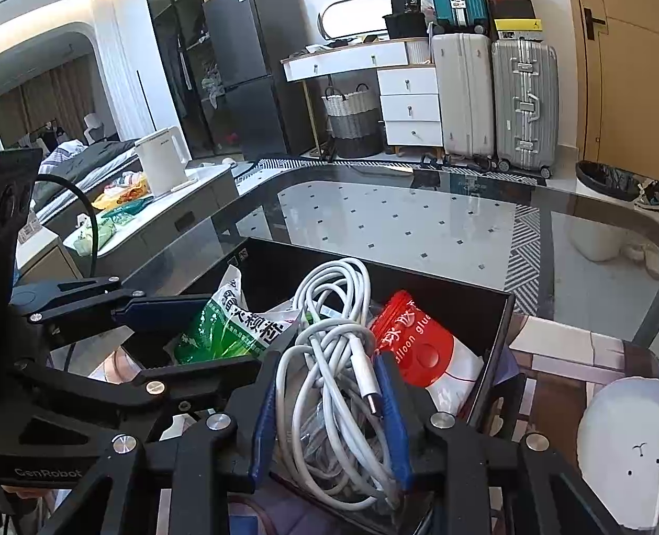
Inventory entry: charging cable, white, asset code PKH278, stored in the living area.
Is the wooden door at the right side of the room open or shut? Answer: The wooden door appears to be shut.
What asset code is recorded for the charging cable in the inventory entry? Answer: The recorded asset code is PKH278.
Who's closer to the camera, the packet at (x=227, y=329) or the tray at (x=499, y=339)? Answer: tray
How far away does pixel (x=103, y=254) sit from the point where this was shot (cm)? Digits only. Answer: 72.5
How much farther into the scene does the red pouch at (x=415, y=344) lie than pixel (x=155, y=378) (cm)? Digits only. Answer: 3.3
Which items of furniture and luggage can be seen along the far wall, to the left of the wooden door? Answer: A dark refrigerator, a white dressing table with drawers, and suitcases can be seen there.
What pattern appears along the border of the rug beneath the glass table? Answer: Black-and-white geometric lines
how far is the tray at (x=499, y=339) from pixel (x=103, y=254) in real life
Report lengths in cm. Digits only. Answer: 92.2
